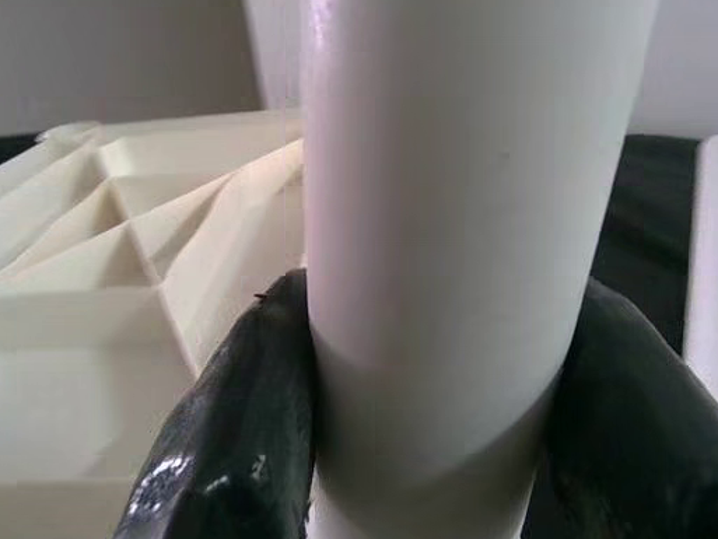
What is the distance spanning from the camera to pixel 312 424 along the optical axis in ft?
0.241

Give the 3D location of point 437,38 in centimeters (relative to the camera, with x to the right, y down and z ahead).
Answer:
(0.7, -2.1, 5.2)

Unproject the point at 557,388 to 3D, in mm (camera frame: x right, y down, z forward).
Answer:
(25, 15, 71)

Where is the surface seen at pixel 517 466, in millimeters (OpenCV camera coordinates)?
(20, 25, 74)

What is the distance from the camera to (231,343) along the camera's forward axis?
70mm

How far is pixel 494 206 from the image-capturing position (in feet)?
0.184

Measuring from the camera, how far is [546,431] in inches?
2.92

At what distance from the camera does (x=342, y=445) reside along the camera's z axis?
75 mm

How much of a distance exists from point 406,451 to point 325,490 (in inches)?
0.74

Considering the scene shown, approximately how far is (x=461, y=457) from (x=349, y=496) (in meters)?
0.018

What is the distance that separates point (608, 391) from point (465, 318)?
1.9cm

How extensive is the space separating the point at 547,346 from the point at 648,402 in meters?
0.012

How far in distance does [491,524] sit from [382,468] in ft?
0.060

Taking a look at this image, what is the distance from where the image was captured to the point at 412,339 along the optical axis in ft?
0.204

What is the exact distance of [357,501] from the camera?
0.078m

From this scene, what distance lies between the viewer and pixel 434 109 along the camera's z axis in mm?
54

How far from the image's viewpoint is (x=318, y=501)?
0.085m
